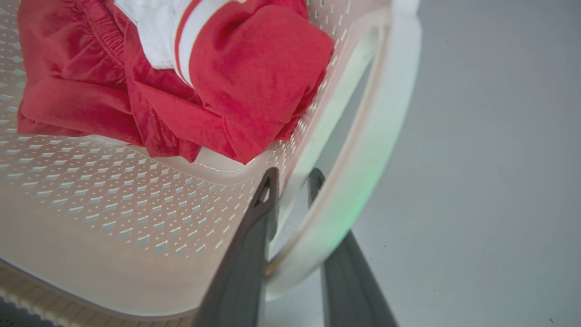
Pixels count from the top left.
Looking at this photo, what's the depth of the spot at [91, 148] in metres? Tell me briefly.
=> 0.191 meters from the camera.
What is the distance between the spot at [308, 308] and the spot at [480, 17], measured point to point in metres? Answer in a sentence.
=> It's about 0.373 meters.
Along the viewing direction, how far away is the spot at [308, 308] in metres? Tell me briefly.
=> Approximately 0.285 meters.
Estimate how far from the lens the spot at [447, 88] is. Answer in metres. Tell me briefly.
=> Roughly 0.222 meters from the viewpoint.
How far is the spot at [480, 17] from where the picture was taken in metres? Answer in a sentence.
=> The camera is 0.206 meters from the spot at [480, 17].
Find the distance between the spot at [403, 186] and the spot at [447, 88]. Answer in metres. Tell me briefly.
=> 0.109 meters
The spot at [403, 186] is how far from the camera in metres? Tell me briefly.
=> 0.246 meters or so.
